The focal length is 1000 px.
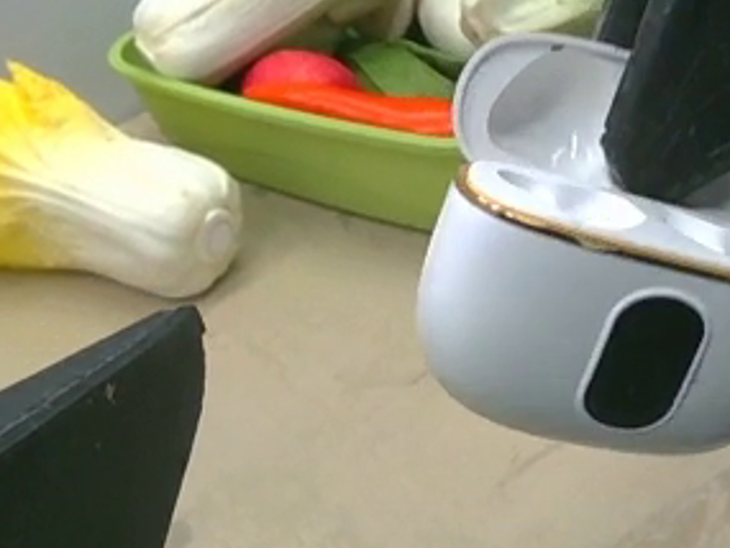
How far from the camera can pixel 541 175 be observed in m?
0.126

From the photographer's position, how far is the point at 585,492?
41.1 centimetres

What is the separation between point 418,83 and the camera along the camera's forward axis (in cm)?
62.3

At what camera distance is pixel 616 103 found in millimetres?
135

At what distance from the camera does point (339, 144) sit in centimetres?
55.2

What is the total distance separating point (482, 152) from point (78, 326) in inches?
18.73

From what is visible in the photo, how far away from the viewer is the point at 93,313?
585 millimetres

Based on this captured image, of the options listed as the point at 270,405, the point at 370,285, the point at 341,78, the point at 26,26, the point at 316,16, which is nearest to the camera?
the point at 270,405

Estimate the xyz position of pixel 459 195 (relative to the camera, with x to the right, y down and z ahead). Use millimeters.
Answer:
(12, -10, 122)

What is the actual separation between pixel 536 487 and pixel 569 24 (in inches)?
10.34

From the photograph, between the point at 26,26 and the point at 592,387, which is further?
the point at 26,26

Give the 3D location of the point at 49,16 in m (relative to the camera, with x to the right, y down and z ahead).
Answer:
(-0.214, -0.178, 0.720)

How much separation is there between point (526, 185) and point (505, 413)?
0.028 meters

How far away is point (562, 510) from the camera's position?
0.407 meters

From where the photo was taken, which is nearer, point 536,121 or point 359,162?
point 536,121

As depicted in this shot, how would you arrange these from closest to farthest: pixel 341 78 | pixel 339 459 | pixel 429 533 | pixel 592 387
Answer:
1. pixel 592 387
2. pixel 429 533
3. pixel 339 459
4. pixel 341 78

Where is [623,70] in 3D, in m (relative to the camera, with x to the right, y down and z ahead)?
(0.036, -0.028, 0.135)

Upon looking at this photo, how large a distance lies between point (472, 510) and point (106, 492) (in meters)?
0.311

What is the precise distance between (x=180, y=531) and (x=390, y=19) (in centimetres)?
39.5

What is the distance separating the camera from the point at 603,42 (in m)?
0.147

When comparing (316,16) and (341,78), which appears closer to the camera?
(341,78)

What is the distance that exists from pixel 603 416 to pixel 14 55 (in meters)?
0.670

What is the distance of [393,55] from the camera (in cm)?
66.6
